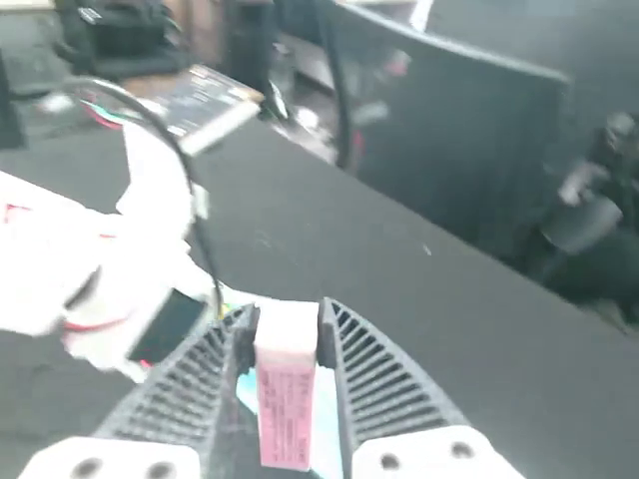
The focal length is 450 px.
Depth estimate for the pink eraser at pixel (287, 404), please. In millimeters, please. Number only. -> 129
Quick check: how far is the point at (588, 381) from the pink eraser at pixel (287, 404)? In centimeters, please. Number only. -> 36.3
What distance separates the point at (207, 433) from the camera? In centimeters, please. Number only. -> 8.2
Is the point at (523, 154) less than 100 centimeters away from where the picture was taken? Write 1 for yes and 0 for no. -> 1
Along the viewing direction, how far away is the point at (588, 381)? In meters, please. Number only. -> 0.388
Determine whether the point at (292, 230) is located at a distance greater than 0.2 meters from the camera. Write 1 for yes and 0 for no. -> 1
